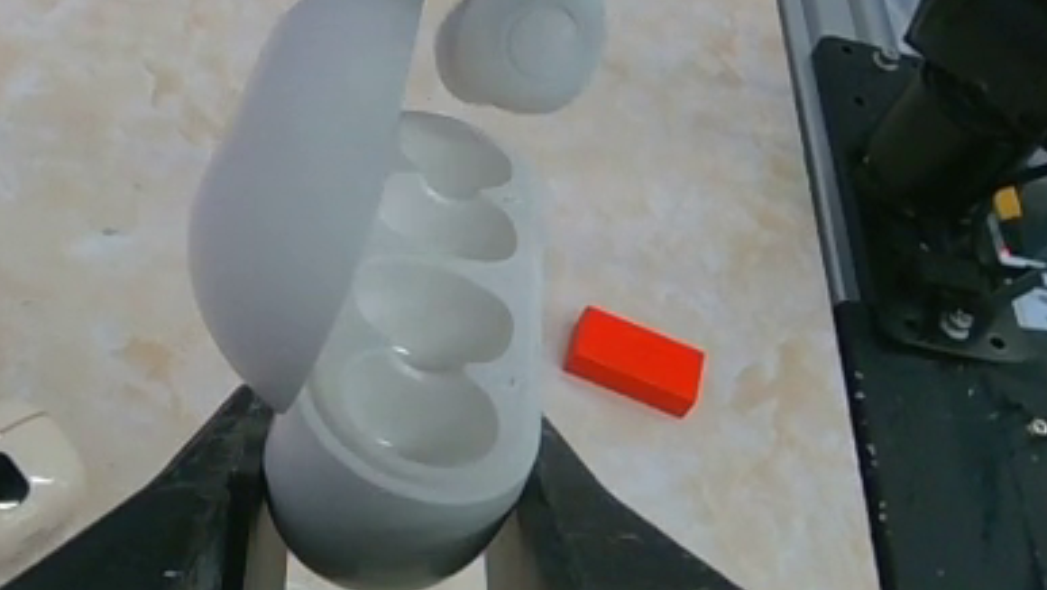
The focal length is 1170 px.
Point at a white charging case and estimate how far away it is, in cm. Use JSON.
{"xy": [317, 244], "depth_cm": 10.0}
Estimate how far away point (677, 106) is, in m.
0.568
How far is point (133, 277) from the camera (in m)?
0.435
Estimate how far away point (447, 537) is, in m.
0.102
